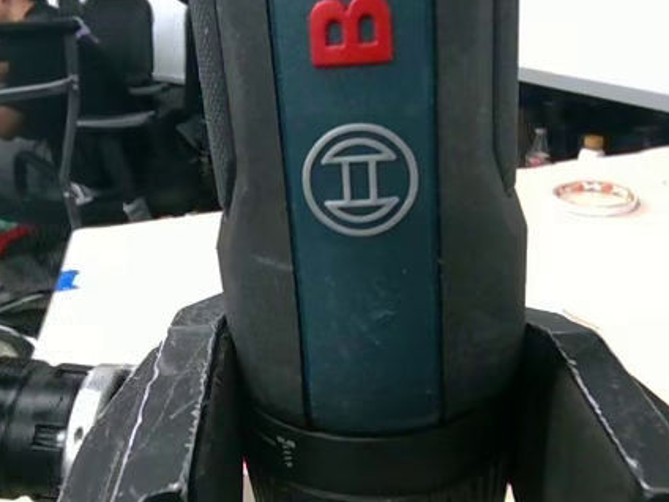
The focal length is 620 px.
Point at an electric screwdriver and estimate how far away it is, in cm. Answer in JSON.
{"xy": [354, 0], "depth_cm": 5.9}
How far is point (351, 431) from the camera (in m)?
0.071
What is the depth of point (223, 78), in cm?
6.5
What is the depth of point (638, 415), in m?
0.063
